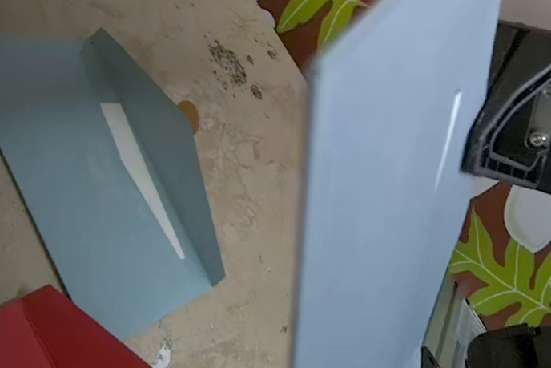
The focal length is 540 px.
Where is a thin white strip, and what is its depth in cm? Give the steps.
Location: (114, 115)
Opposite edges: (109, 102), (166, 237)
Size in pixels = √((166 - 109)² + (237 - 102)²) = 147 px
Physical size ≈ 11.3 cm
Distance from the camera = focal length · physical size / size in pixels = 540 · 11.3 / 147 = 41.5 cm
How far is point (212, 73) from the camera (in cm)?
58.2
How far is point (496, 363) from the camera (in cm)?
49.3
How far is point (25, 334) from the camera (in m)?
0.302
